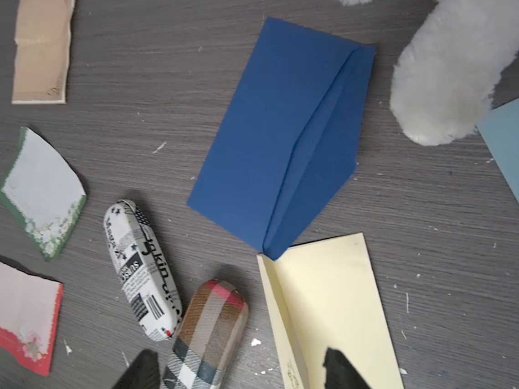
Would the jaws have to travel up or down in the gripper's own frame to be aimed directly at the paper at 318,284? The gripper should go down.
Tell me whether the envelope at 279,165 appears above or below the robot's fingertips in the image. In the image, the envelope at 279,165 is above the robot's fingertips.
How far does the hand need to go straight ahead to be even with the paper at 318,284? Looks like 17.1 cm.
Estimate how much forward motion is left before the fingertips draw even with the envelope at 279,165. That'd be 24.1 cm.
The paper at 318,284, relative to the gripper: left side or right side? Right for the paper at 318,284.
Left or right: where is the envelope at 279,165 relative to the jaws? Looks like right.
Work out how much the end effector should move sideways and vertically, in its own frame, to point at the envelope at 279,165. Shift 3.2 cm right and 3.6 cm down.
